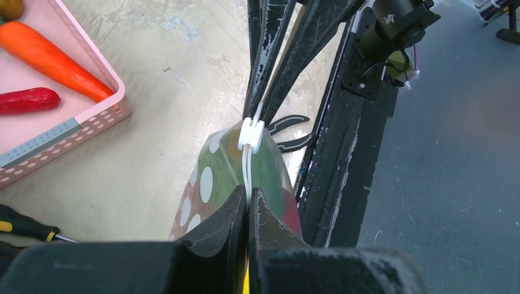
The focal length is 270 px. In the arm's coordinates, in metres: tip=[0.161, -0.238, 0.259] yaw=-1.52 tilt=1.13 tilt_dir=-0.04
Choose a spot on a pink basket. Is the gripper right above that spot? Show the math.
Pink basket: at (40, 135)
Spot straight below the gripper: (224, 212)
Error right in the image ~ -0.203 m
Error up in the image ~ 0.071 m
Image right, in the arm's axes = (cos(yaw), sin(yaw)) = (cos(-1.52), sin(-1.52)) = (0.051, -0.999)
Image up, in the arm's axes = (-sin(yaw), cos(yaw)) = (0.999, 0.051)
Move = error right * image right + error up * image up = -0.203 * (0.051, -0.999) + 0.071 * (0.999, 0.051) = (0.061, 0.206) m
Target = tip + move = (0.161, -0.238) + (0.061, 0.206) = (0.222, -0.032) m
Length of the move = sqrt(0.061**2 + 0.206**2) = 0.215 m
Lined up (within 0.02 m)? 0.215 >= 0.02, so no
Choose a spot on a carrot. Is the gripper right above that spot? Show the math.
Carrot: at (24, 43)
Spot straight below the gripper: (224, 212)
Error right in the image ~ -0.268 m
Error up in the image ~ 0.203 m
Image right, in the arm's axes = (cos(yaw), sin(yaw)) = (cos(-1.52), sin(-1.52)) = (0.051, -0.999)
Image up, in the arm's axes = (-sin(yaw), cos(yaw)) = (0.999, 0.051)
Move = error right * image right + error up * image up = -0.268 * (0.051, -0.999) + 0.203 * (0.999, 0.051) = (0.189, 0.278) m
Target = tip + move = (0.161, -0.238) + (0.189, 0.278) = (0.350, 0.040) m
Length of the move = sqrt(0.189**2 + 0.278**2) = 0.336 m
Lined up (within 0.02 m)? 0.336 >= 0.02, so no
